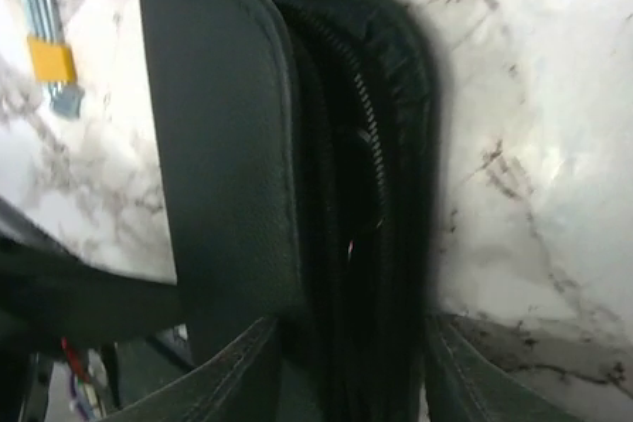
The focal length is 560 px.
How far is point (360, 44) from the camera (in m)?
0.127
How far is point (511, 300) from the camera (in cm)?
13.1
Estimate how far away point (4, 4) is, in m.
0.313
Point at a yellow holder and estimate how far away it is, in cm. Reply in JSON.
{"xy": [53, 60], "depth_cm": 27.2}
